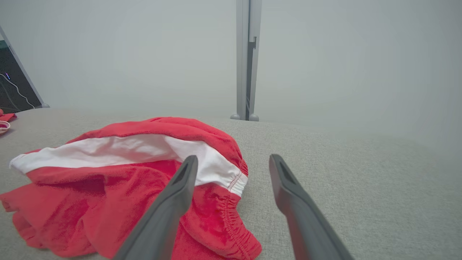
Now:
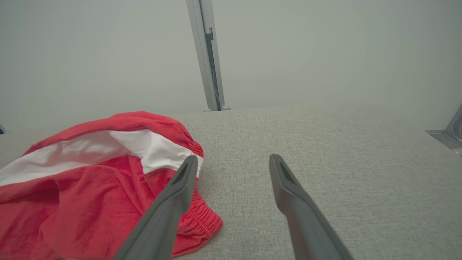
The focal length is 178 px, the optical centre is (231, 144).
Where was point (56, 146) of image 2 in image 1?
[108, 139]
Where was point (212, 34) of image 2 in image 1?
[255, 43]
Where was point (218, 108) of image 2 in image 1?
[247, 116]
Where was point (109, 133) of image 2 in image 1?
[165, 137]
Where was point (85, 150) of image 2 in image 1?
[135, 149]
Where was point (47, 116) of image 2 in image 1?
[83, 97]
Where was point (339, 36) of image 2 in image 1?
[385, 63]
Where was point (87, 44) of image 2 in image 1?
[133, 35]
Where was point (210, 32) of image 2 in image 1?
[253, 41]
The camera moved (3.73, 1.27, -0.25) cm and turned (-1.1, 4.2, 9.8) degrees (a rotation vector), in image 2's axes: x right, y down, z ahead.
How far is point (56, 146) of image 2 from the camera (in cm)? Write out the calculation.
Match in image 1: (108, 139)
Lens distortion: too large to triangulate
Estimated depth ≈ 16.8 cm
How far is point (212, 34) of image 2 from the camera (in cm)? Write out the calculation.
Match in image 1: (255, 43)
Lens distortion: small
Without the rotation = (255, 43) rotated by (1.1, -4.2, -9.8) degrees = (224, 37)
Parallax in x = 224 − 212 = 12 px
Pixels from centre = 224 − 231 = -7 px
Depth = (focal length × move right − pixels from centre × move ahead) ÷ parallax = (178 × 3.73 − (-7) × (-0.25)) ÷ 12 = (663.94 − 1.75) ÷ 12 = 662.19 ÷ 12 = 55.2 cm
